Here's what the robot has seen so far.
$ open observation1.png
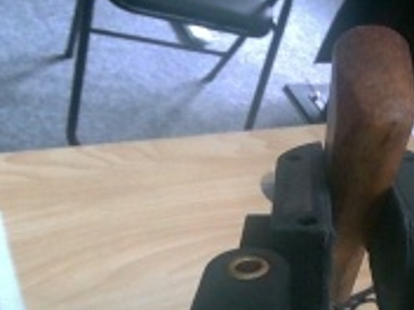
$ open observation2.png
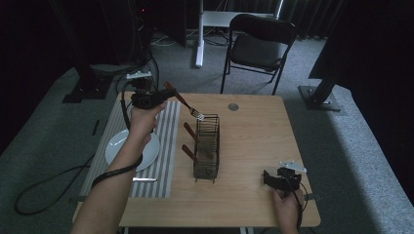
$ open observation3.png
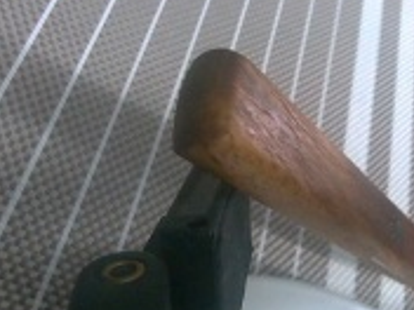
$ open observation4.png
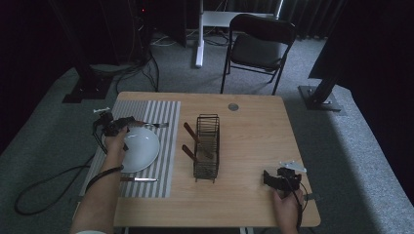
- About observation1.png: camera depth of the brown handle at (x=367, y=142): 7.7 centimeters
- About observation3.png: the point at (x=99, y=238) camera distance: 12.9 centimeters
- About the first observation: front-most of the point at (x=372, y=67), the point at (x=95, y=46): the point at (x=372, y=67)
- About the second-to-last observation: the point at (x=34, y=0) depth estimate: 14.5 centimeters
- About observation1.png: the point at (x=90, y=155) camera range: 47.0 centimeters
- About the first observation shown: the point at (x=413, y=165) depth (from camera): 9.2 centimeters
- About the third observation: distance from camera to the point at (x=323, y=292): 12.8 centimeters
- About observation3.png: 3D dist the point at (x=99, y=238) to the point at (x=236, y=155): 5.9 centimeters
